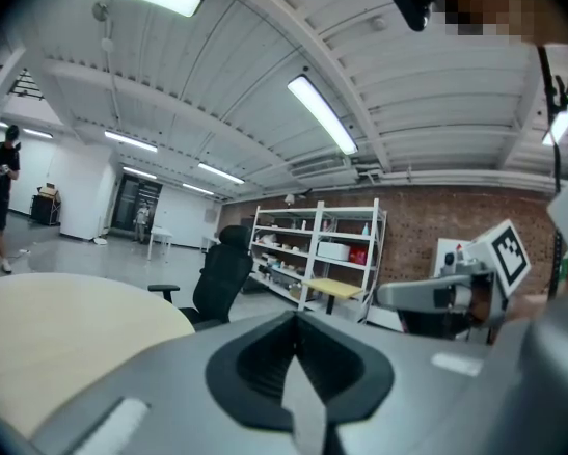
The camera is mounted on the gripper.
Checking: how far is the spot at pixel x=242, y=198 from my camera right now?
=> About 213.2 in.
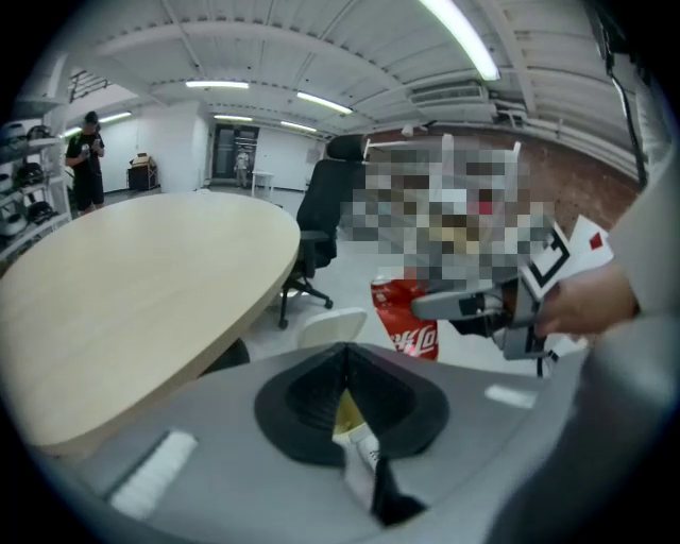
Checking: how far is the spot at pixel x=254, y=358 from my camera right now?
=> About 27.6 in.
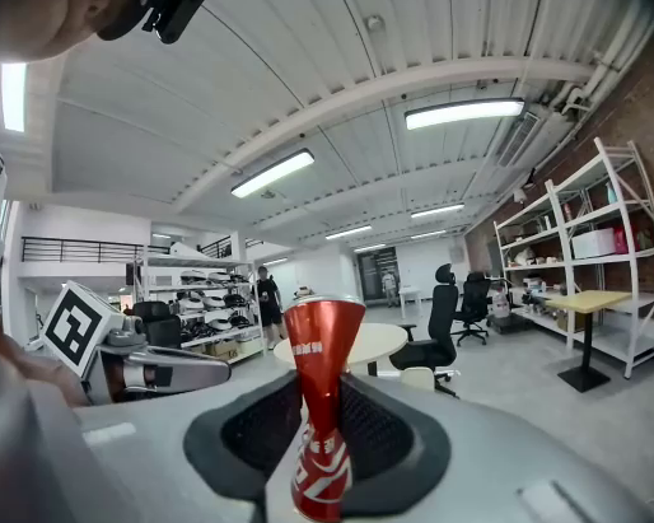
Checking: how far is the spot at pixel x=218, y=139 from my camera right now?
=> About 65.5 in.
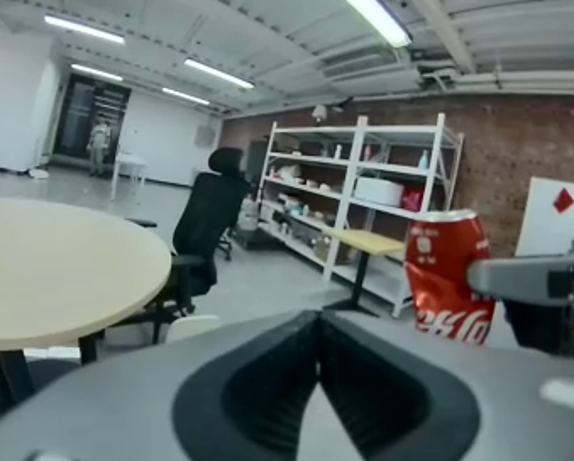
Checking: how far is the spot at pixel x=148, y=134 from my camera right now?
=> About 202.4 in.
